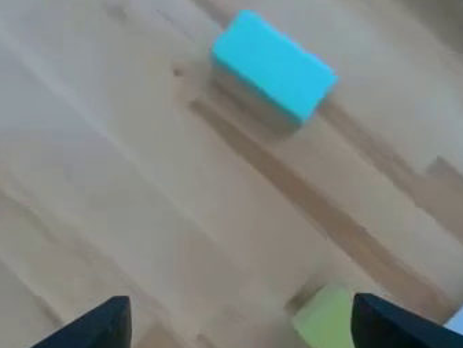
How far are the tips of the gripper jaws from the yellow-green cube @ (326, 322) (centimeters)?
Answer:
About 11.6 centimetres from the yellow-green cube @ (326, 322).
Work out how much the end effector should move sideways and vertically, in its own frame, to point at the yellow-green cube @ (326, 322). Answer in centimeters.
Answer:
It's 4.8 centimetres to the right and 5.8 centimetres down in the gripper's frame.
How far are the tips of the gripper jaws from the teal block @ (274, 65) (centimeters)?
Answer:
About 15.9 centimetres from the teal block @ (274, 65).
